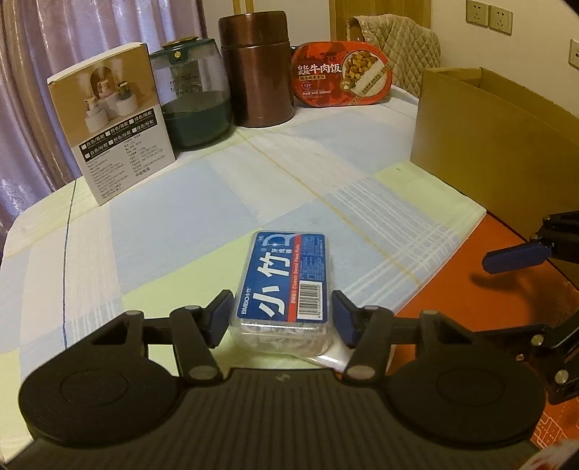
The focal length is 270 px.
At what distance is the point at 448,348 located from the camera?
6.2cm

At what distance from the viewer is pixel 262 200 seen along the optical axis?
28.2 centimetres

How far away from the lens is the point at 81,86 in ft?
0.683

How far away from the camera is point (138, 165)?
317mm

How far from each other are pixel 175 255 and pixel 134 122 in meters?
0.188

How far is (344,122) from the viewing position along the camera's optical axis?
41.5 centimetres

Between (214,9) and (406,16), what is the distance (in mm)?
729

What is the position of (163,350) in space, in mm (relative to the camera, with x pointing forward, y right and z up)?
(166, -86, -86)

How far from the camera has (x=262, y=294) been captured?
14.2 cm

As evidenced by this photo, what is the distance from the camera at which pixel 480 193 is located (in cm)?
24.7

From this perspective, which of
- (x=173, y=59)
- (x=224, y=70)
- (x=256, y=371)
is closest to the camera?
(x=256, y=371)

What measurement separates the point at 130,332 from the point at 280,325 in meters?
0.074

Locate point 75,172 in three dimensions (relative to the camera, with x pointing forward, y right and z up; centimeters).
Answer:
(93.8, -94.2, 26.1)

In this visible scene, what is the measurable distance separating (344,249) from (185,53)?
0.312 metres

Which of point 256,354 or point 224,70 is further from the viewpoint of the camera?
point 224,70

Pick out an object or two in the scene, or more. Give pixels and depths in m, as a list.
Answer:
- worktop (180, 202): 0.290 m
- floss-pick box (284, 280): 0.150 m

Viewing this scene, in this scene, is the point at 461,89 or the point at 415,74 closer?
the point at 461,89

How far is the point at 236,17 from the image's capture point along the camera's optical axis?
299 mm
